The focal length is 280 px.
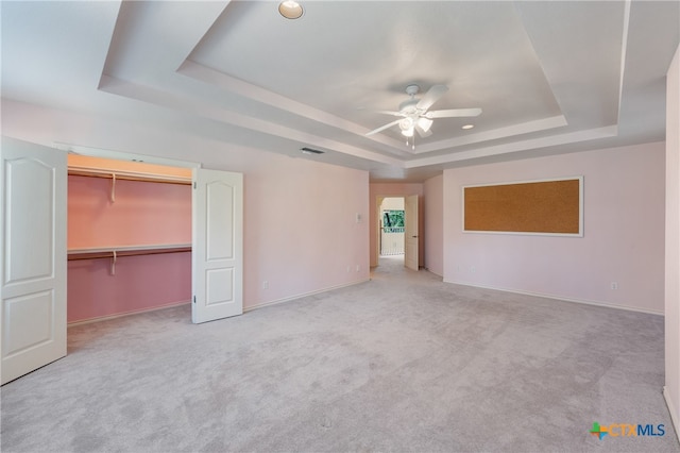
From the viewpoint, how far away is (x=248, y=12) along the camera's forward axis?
1.92 m

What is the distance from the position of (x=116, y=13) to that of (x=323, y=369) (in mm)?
2957

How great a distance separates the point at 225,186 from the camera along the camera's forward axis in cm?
402

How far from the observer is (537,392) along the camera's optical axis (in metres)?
2.23

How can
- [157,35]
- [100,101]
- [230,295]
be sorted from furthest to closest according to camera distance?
[230,295] → [100,101] → [157,35]

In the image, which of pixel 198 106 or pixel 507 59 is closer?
pixel 507 59

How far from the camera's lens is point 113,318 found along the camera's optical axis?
394 cm

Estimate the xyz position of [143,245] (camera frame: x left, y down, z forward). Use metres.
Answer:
(2.99, 0.28, 4.32)

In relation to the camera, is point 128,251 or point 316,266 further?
point 316,266

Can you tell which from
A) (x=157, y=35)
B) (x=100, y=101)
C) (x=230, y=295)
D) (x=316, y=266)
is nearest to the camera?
(x=157, y=35)

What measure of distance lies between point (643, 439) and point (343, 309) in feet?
10.4

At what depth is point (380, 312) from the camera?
4.22 metres

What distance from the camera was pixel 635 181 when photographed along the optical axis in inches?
166

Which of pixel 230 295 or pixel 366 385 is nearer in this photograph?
pixel 366 385

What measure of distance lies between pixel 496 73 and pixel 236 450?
3680 mm

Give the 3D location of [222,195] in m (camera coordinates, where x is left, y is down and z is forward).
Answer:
(1.66, -0.44, 3.99)

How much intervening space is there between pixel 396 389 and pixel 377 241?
7.02 meters

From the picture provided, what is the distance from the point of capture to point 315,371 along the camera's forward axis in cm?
256

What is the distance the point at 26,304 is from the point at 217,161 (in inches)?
98.5

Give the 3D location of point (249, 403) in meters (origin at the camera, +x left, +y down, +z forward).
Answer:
(0.68, 1.32, 2.12)

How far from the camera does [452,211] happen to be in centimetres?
624

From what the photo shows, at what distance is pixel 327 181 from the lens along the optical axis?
5617 mm

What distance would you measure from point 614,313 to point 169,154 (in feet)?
21.7
